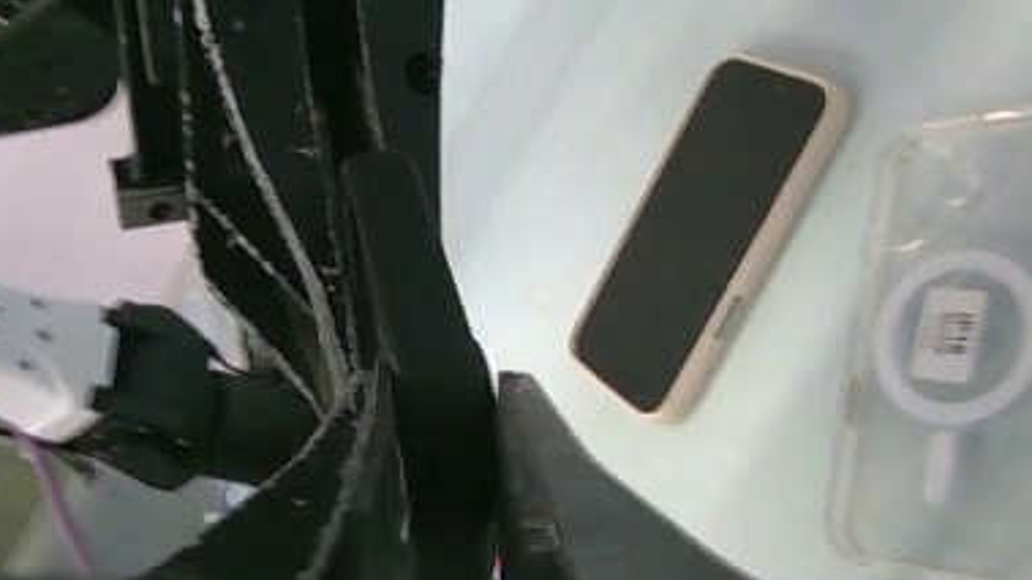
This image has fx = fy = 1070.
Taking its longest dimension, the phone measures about 14.7 cm.
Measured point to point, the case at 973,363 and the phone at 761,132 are 13.3 cm apart.
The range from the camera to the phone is 42.1 cm.
